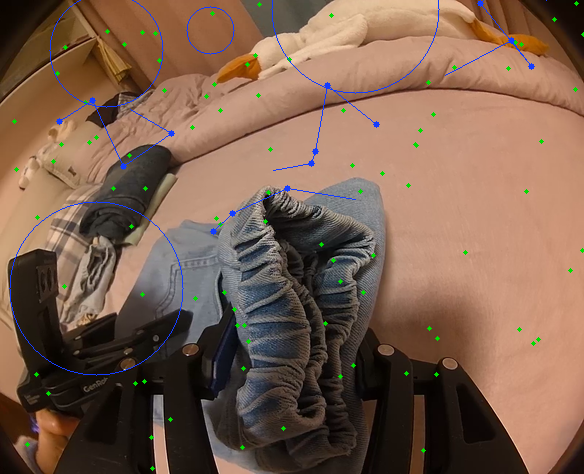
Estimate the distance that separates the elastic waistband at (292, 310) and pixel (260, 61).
60.0 cm.
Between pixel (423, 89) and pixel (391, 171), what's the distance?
21.2 cm.
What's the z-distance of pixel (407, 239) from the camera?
13.5 cm.
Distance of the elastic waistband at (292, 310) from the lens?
7.7 cm.
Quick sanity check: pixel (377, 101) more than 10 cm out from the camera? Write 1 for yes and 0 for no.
1
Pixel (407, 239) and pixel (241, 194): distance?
18.8 cm.
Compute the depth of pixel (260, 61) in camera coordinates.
41.0 cm.
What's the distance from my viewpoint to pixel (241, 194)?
25.1 cm.
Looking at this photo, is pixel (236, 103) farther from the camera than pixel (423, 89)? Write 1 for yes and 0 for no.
1
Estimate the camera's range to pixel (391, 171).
17.2 cm.
